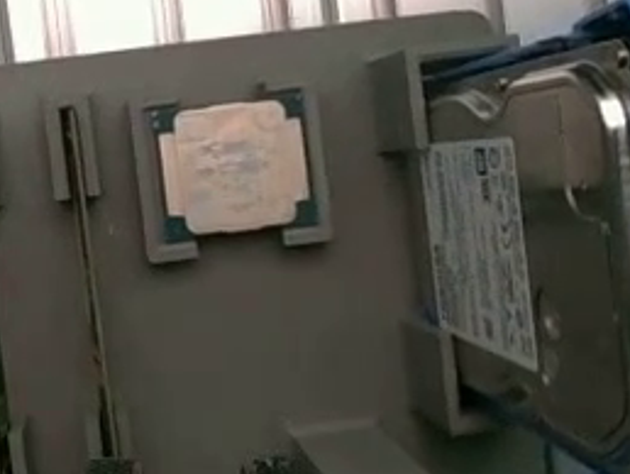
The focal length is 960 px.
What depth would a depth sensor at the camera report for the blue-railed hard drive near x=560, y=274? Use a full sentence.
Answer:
The blue-railed hard drive near x=560, y=274 has a depth from the camera of 9.7 inches.
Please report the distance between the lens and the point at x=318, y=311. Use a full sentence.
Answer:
From the viewpoint of this photo, the point at x=318, y=311 is 13.8 inches away.
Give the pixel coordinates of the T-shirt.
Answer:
This photo doesn't show any T-shirt.
